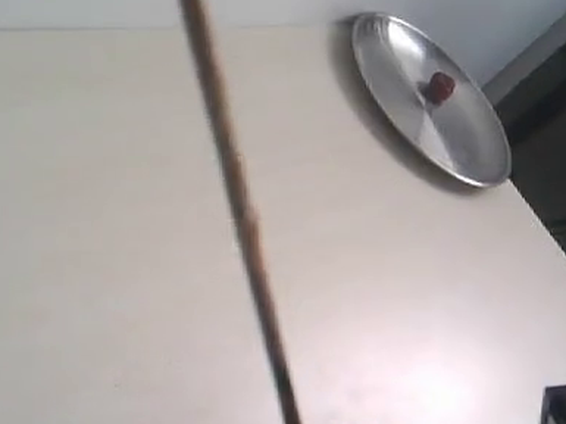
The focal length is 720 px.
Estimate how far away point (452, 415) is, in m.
0.465
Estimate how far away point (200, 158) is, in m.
0.437
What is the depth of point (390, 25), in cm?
68.9
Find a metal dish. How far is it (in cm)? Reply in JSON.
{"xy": [424, 93], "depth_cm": 69.0}
